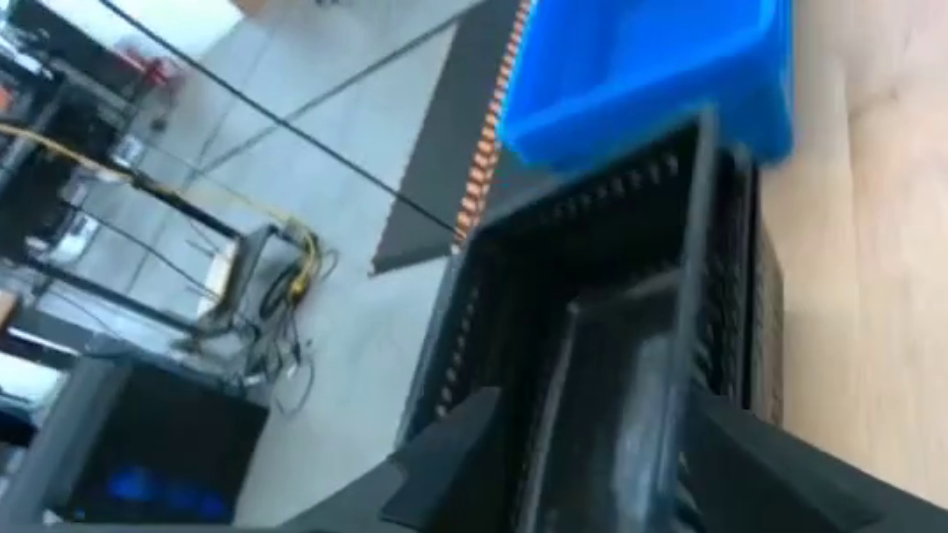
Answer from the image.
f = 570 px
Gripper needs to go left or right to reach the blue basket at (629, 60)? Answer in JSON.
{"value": "right"}

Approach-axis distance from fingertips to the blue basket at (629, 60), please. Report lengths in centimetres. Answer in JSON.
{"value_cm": 25.2}

